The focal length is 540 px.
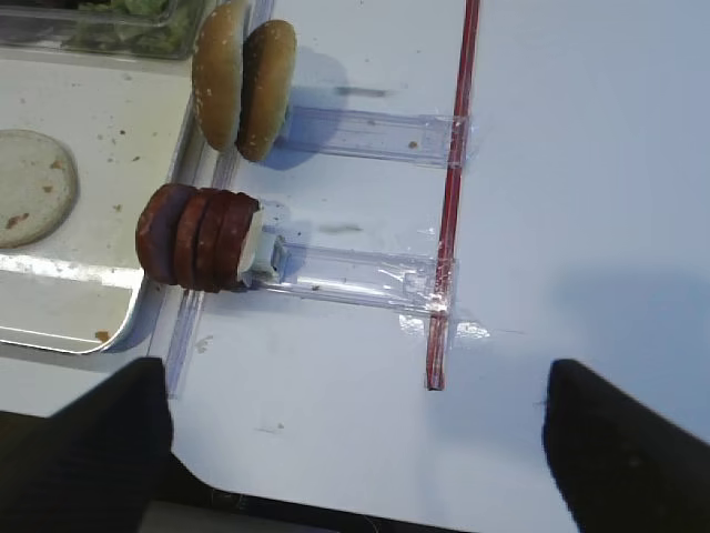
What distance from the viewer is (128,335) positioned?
363 mm

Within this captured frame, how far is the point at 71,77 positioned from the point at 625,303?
441mm

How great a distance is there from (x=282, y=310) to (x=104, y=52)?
0.26 metres

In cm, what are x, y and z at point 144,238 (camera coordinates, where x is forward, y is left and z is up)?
(30.0, 11.8, 0.6)

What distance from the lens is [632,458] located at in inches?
3.36

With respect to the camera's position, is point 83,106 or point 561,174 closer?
point 561,174

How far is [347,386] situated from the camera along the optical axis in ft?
1.13

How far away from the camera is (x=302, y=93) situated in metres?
0.42

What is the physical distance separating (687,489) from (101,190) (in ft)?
1.33

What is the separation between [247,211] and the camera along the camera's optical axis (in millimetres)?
330

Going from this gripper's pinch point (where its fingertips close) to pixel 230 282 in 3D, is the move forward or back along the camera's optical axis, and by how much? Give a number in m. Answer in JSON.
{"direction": "forward", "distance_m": 0.213}

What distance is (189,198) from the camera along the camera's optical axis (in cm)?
32.5

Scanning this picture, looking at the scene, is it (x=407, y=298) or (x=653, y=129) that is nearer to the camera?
(x=407, y=298)

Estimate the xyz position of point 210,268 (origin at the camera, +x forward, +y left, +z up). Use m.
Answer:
(0.323, 0.088, -0.011)

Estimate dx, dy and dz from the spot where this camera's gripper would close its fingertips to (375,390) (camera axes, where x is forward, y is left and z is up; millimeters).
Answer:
(224, -11, -56)

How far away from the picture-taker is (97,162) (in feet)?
1.33

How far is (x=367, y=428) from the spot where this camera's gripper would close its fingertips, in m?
0.23

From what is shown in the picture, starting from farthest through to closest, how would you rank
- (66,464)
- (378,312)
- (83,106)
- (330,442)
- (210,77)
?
1. (83,106)
2. (378,312)
3. (330,442)
4. (210,77)
5. (66,464)

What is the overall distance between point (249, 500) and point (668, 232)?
319 mm

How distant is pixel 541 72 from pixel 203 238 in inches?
10.88

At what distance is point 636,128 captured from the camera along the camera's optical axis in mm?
389

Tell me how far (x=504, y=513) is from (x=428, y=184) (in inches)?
8.42

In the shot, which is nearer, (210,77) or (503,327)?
(210,77)

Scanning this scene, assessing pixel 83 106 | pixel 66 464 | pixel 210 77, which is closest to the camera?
pixel 66 464

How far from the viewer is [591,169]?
382 millimetres

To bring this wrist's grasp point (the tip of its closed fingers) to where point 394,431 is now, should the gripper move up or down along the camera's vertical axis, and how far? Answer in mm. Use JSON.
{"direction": "down", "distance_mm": 79}

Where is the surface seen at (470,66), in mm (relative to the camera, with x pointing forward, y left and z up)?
(415, -86, 140)
